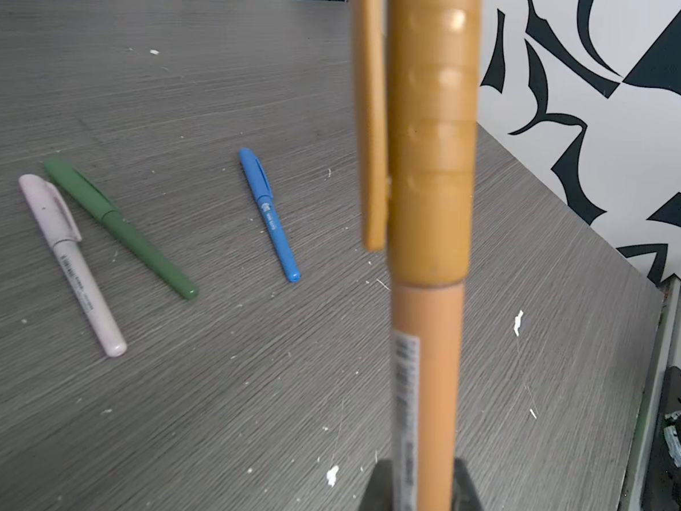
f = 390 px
The distance from the camera to the spot at pixel column 632, row 38 is 469 millimeters.
The distance from the camera to the orange-brown pen at pixel column 427, row 390 is 58 millimeters.
The distance from the camera to the spot at pixel column 227, row 137 is 406 millimeters.
The distance from the camera to the spot at pixel column 2, row 379 is 241 millimeters.
